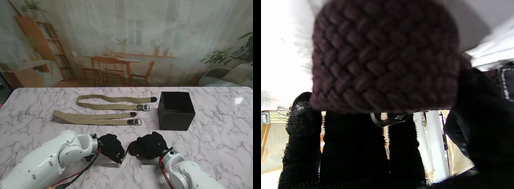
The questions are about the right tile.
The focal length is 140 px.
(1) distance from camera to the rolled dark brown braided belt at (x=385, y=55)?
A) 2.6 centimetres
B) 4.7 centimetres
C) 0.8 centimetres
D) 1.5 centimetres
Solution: B
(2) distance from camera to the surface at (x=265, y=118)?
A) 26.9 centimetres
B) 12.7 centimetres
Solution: A
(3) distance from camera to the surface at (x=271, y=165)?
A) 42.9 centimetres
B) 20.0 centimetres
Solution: A
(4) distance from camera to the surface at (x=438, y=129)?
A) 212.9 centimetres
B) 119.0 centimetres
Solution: A
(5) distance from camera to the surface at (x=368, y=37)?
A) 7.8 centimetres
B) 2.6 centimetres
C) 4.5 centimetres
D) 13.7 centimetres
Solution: C
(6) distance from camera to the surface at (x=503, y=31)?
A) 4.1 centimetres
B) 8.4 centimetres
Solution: B
